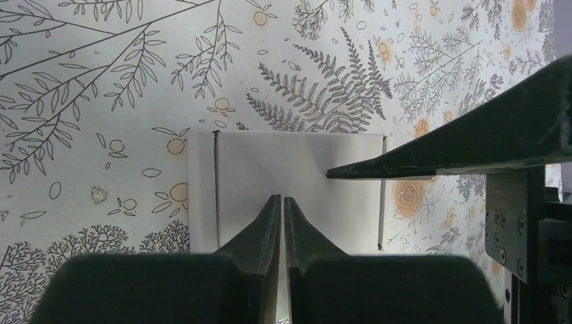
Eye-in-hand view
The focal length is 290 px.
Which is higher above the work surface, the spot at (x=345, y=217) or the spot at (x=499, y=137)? It's the spot at (x=499, y=137).
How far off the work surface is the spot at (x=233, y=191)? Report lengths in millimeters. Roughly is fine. It's 18 mm up.
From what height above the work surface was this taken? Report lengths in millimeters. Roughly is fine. It's 157 mm up.
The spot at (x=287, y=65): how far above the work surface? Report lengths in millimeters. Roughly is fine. It's 0 mm up.
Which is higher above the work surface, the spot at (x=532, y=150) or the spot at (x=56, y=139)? It's the spot at (x=532, y=150).
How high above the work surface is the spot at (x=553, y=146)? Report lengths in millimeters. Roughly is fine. It's 134 mm up.
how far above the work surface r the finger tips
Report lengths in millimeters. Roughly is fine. The tips are 31 mm up.
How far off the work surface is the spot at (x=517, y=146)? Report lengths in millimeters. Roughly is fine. Its height is 126 mm.
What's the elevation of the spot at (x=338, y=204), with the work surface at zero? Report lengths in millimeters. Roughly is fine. It's 25 mm up.
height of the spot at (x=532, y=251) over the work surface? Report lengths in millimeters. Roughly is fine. Its height is 121 mm.
